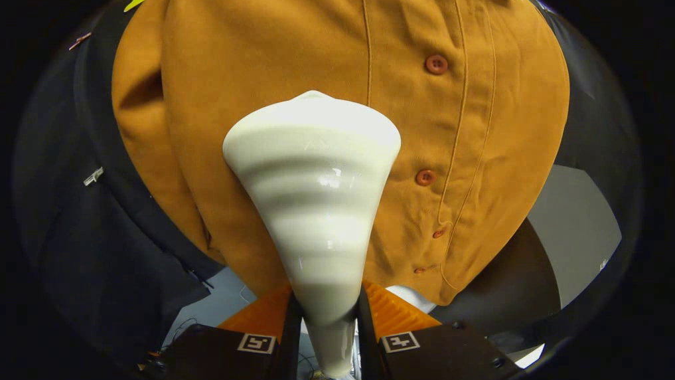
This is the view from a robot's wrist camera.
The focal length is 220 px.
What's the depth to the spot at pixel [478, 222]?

Depth: 19.9 centimeters.

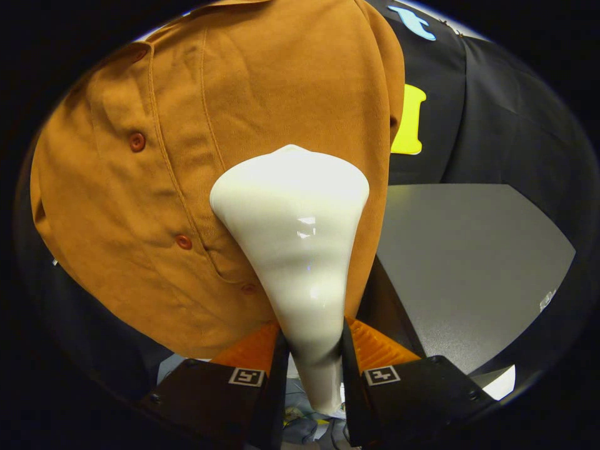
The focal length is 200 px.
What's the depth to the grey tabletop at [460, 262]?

Depth: 17.4 centimeters.

